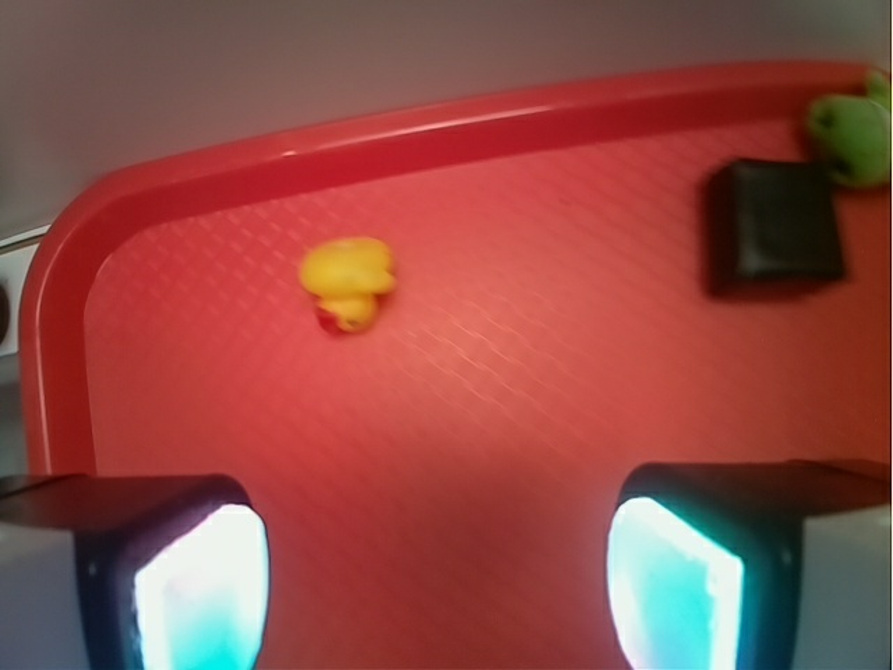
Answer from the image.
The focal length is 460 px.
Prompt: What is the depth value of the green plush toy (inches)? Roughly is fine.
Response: 6 in

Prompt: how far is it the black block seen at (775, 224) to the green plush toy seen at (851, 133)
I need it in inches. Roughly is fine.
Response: 2 in

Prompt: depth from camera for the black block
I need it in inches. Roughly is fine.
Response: 6 in

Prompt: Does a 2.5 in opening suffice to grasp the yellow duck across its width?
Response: yes

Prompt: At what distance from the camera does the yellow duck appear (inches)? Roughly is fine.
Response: 6 in

